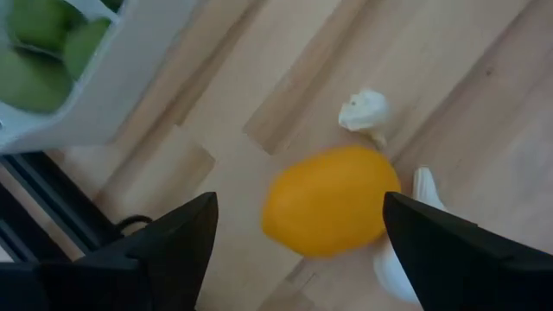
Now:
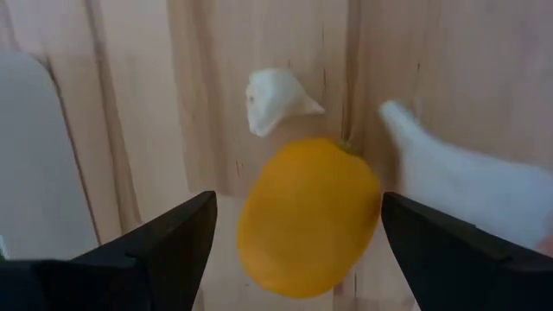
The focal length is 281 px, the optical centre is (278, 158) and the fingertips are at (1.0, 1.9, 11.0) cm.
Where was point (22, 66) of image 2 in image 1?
out of view
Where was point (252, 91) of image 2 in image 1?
[357, 99]
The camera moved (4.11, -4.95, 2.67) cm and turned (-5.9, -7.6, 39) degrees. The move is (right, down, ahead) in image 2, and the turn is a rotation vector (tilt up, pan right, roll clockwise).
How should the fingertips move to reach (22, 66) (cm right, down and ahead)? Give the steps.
In image 1: out of view, so can't triangulate
Depth ≈ 16.7 cm
Right of the camera ≈ -15.5 cm
Down from the camera ≈ -5.5 cm
From the fingertips = (right, down, depth) - fingertips = (-15.5, -5.5, 16.7) - (1.0, 1.9, 11.0) = (-16.5, -7.4, 5.7) cm
Between the fingers? no
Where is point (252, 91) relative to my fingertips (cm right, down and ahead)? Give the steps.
In image 1: (357, 99)
Lens distortion: small
Without the rotation = (357, 99) rotated by (5.9, 7.6, -39) degrees = (330, 15)
Shift in x = 330 - 252 = 78 px
Pixels from centre = 330 - 278 = 52 px
Depth = (focal length * move right - pixels from centre * move ahead) / shift = (281 * 4.11 - 52 * 2.67) / 78 = (1154.91 - 138.84) / 78 = 1016.07 / 78 = 13.0 cm
Right of the camera = (x - centre x) * depth / focal length = (252 - 278) * 13.0 / 281 = -1.2 cm
Down from the camera = (y - centre y) * depth / focal length = (91 - 158) * 13.0 / 281 = -3.1 cm
From the fingertips = (right, down, depth) - fingertips = (-1.2, -3.1, 13.0) - (1.0, 1.9, 11.0) = (-2.2, -5.0, 2.0) cm
Between the fingers? no
